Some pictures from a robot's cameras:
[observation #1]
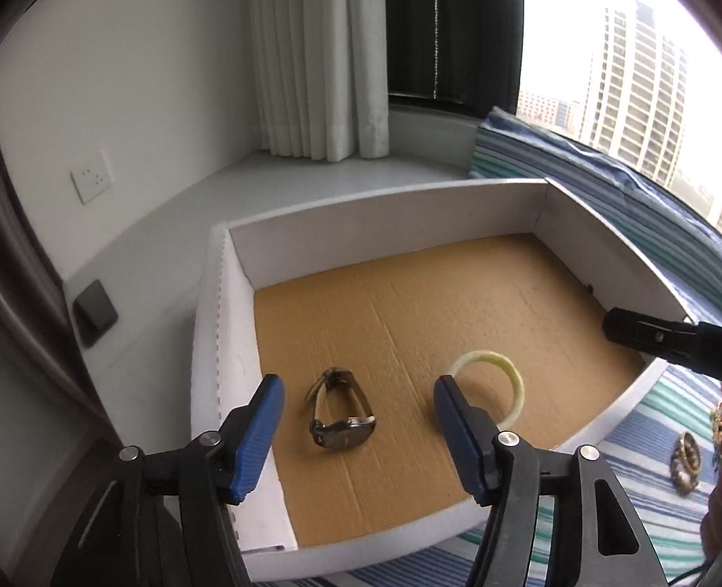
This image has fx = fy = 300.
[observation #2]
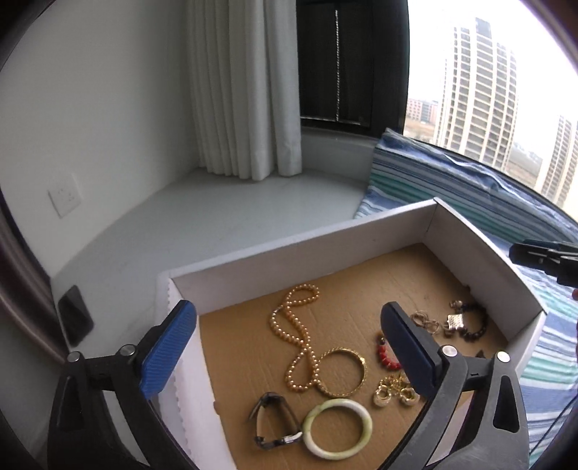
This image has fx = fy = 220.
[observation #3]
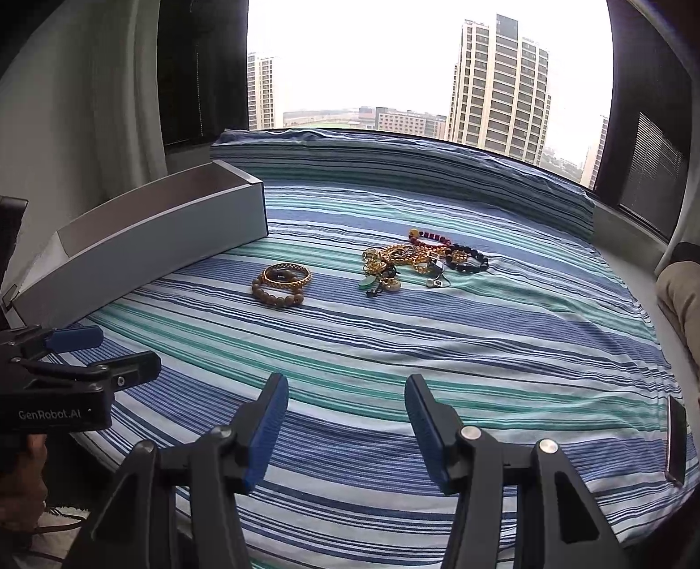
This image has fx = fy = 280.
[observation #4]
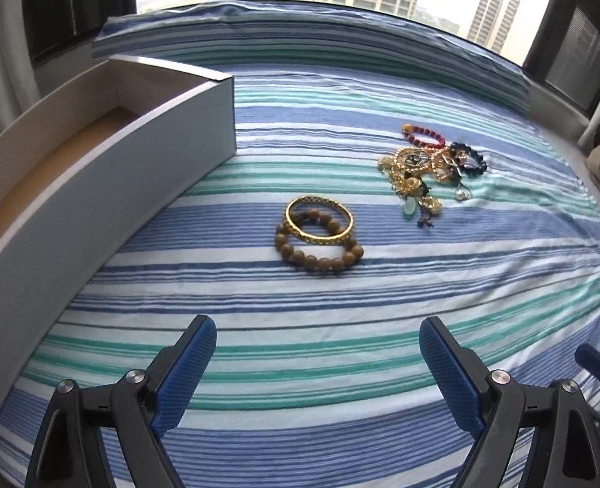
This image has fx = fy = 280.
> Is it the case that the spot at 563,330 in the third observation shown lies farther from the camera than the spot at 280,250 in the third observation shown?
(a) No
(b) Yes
(a) No
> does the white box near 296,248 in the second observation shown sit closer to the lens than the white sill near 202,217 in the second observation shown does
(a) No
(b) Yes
(b) Yes
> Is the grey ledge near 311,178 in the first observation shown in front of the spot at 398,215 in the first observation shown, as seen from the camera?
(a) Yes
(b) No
(b) No
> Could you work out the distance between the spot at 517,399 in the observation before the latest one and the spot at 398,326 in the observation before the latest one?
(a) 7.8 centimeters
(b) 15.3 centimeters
(b) 15.3 centimeters
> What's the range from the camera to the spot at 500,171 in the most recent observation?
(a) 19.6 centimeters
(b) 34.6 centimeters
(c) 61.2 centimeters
(b) 34.6 centimeters
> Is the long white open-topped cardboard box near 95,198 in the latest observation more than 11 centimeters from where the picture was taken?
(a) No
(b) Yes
(b) Yes
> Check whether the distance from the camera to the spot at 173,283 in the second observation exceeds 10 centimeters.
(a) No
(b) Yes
(b) Yes
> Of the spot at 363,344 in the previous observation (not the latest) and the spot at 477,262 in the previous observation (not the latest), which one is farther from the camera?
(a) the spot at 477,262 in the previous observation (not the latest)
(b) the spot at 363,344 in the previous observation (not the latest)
(a) the spot at 477,262 in the previous observation (not the latest)
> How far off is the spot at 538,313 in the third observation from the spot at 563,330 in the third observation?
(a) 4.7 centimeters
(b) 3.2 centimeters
(a) 4.7 centimeters
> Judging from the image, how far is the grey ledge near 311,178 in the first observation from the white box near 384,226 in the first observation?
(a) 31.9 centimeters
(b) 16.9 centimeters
(a) 31.9 centimeters
